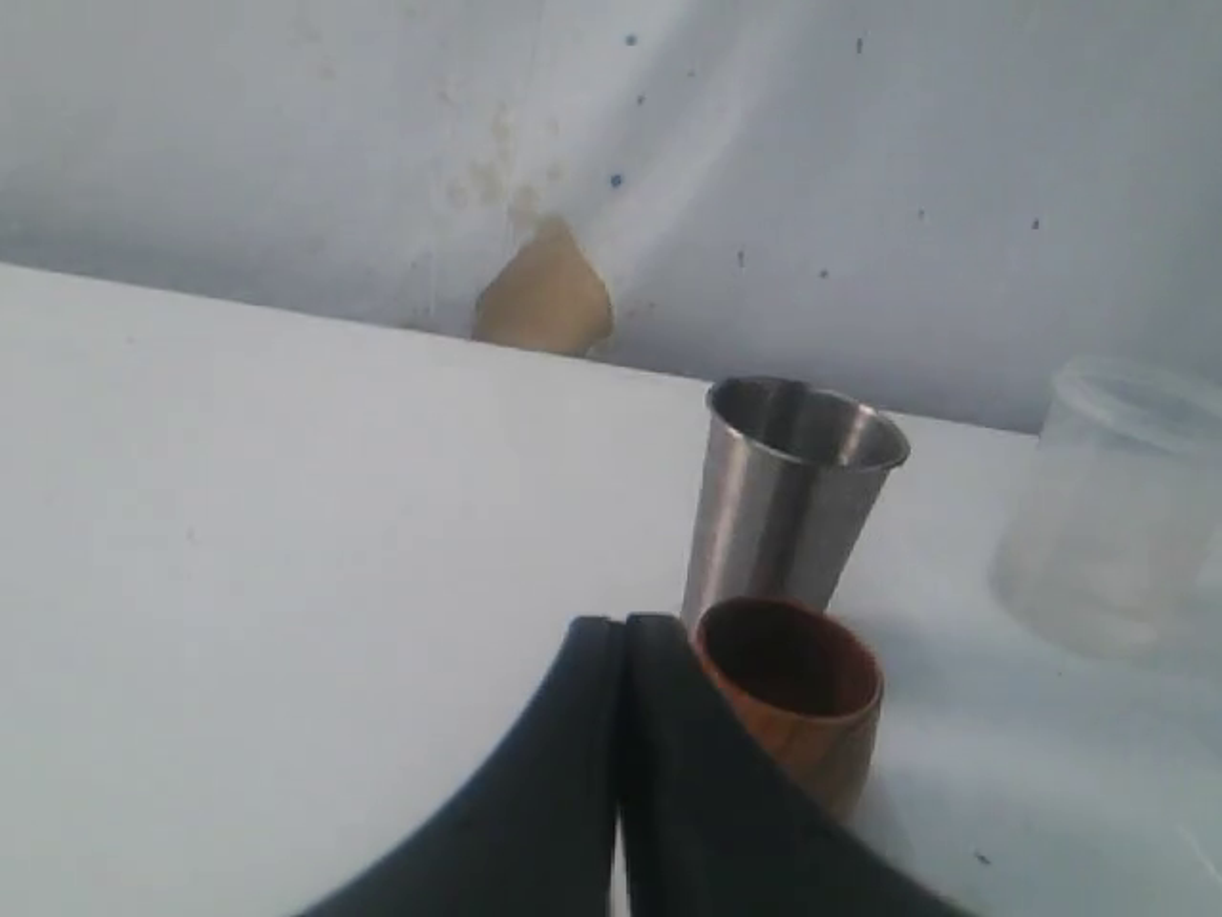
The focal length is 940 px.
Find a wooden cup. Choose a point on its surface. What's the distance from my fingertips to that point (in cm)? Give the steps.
Where the fingertips would meet: pixel (621, 667), depth: about 12.0 cm
Wooden cup: pixel (799, 679), depth: about 36.9 cm
Ahead = object depth - fingertip depth = 36.9 - 12.0 = 24.9 cm
Right of the fingertips: about 7.3 cm
Down from the fingertips: about 7.1 cm
Distance = sqrt(ahead^2 + right^2 + down^2) = sqrt(24.9^2 + 7.3^2 + 7.1^2) = 26.9 cm
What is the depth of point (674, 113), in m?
0.715
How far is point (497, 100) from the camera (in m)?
0.711
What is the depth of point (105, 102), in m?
0.711
